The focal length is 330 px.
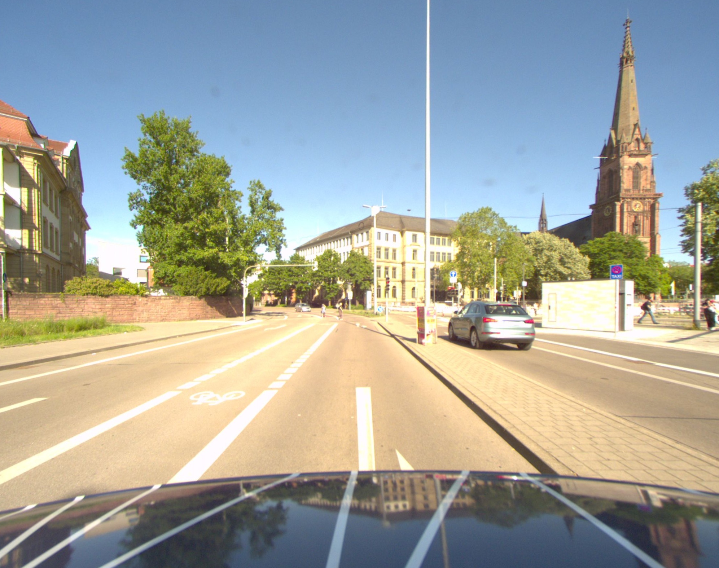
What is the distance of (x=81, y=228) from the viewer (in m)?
50.8

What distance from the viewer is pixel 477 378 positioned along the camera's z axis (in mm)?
6481

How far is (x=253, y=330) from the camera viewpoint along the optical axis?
2179cm

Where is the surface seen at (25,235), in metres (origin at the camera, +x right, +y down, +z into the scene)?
(-30.01, -4.28, 29.41)

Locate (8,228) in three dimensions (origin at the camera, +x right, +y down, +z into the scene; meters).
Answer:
(-30.96, -4.84, 28.92)

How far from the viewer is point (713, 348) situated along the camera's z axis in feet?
39.9

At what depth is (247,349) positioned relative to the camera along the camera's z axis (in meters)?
12.4

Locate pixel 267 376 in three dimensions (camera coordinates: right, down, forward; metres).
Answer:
(-2.18, 2.20, 7.59)

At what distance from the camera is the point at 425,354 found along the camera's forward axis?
9537mm

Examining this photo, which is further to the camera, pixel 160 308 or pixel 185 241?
pixel 185 241

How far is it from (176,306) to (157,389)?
24.8 meters

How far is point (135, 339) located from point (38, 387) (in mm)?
8930

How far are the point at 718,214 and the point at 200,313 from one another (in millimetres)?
62941

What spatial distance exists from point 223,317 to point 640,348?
110ft

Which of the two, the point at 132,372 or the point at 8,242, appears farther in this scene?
the point at 8,242

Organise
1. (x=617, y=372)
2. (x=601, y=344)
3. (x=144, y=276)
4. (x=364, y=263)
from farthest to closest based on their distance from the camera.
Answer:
(x=144, y=276) → (x=364, y=263) → (x=601, y=344) → (x=617, y=372)

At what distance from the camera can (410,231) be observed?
80995 millimetres

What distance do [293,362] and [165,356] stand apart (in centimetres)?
508

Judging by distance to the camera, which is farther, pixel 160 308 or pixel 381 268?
pixel 381 268

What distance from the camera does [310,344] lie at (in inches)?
526

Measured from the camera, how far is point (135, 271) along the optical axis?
76942 millimetres

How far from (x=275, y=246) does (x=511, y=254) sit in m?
46.8

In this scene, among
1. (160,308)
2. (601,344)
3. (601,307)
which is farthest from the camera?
(160,308)
